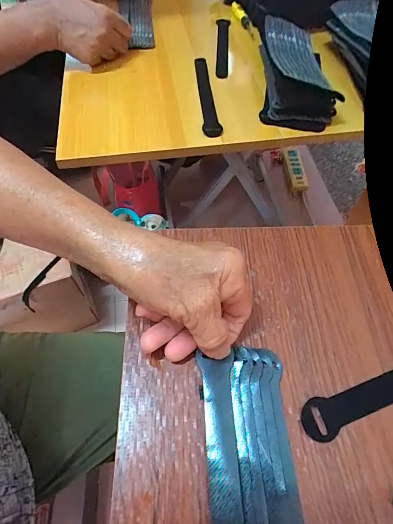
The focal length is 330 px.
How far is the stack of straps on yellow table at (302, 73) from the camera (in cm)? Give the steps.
Edge pixels: (292, 23), (292, 129)
Physical size ≈ 16.0 cm
Size in pixels = 129 − 23 = 106 px
Distance from the camera = focal length × physical size ÷ size in pixels = 330 × 16.0 ÷ 106 = 49.8 cm
